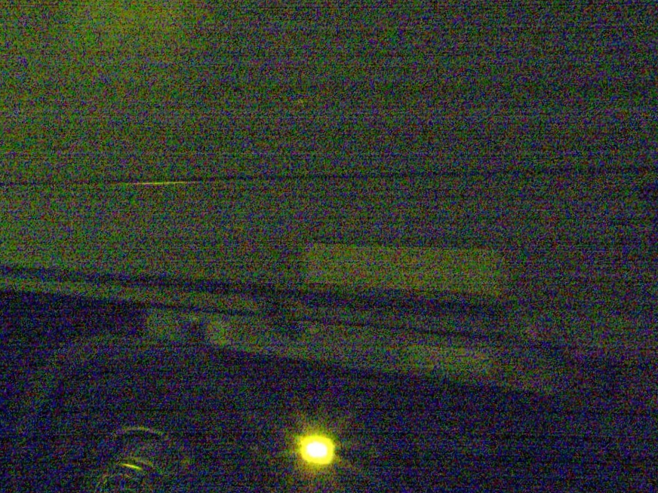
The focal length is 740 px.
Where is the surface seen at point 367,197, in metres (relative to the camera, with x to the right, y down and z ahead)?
(0.08, -0.10, 1.56)

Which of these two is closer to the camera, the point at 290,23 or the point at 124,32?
the point at 290,23

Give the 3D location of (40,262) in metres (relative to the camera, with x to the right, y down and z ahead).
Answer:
(-0.90, 0.05, 2.28)

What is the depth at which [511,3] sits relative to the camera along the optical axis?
1.44 meters

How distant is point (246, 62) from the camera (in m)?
1.77

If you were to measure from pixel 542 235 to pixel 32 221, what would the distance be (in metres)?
1.56

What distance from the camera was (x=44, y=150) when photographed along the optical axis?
225 cm

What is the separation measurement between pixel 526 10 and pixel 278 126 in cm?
69

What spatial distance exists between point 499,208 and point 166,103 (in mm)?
1002

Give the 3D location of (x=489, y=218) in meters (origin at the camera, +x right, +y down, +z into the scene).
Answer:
(0.32, -0.06, 1.48)

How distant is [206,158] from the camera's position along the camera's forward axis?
6.41 feet

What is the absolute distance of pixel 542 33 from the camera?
1534 mm

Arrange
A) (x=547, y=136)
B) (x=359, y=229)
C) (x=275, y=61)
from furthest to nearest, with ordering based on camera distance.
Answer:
1. (x=275, y=61)
2. (x=359, y=229)
3. (x=547, y=136)

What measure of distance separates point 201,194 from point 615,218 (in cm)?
102

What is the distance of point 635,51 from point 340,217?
65cm

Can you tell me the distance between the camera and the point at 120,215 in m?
2.11

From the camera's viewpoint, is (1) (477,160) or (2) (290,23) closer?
(1) (477,160)

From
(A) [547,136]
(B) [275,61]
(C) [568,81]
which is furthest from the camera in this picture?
(B) [275,61]

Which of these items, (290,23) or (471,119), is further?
(290,23)

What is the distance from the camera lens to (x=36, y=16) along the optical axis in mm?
2245

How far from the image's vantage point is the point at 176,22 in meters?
1.96

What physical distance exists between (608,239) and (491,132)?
1.11 feet

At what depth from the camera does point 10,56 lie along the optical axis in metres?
2.31
